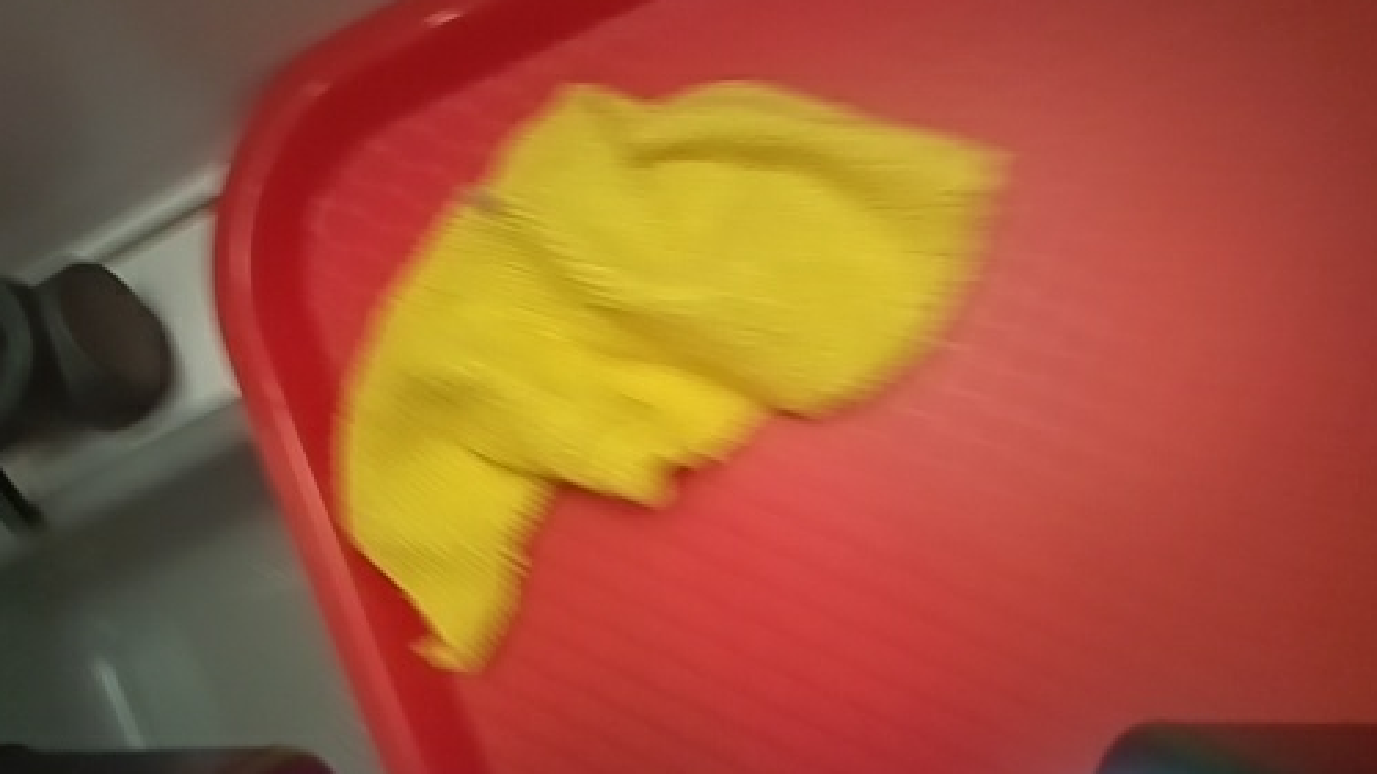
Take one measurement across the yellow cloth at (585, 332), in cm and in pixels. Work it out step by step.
Physical span ≈ 14.6 cm
Edge pixels: (340, 505), (884, 124)
Apparent span = √((884 - 340)² + (505 - 124)²) = 664 px
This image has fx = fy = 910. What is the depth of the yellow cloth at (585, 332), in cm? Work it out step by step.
Depth = focal length · physical span / apparent span = 910 · 14.6 / 664 = 20.0 cm
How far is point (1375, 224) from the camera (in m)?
0.185
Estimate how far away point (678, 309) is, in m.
0.187
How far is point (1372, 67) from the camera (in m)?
0.183
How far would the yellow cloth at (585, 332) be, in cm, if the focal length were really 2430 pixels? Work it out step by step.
Depth = focal length · physical span / apparent span = 2430 · 14.6 / 664 = 53.4 cm
